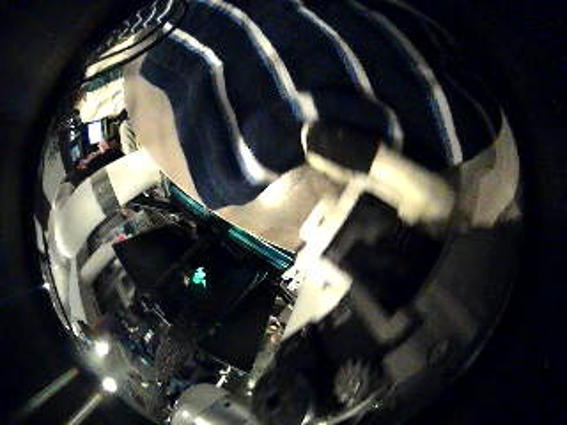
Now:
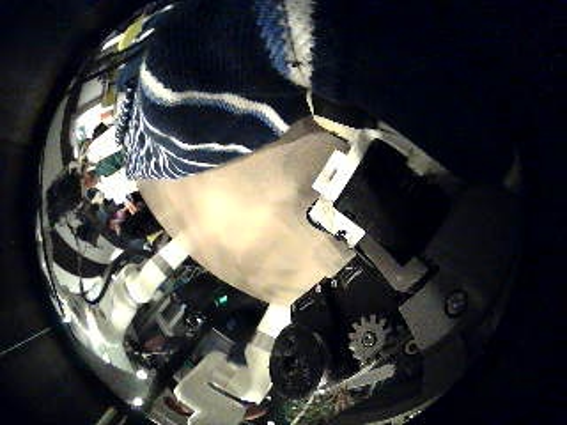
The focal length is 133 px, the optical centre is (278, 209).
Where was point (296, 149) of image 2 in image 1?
moved
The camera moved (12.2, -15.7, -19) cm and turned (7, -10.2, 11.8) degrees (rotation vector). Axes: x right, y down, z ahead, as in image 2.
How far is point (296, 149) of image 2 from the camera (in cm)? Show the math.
Same point in image 1: it moved, so can't triangulate
Estimated depth ≈ 7.1 cm
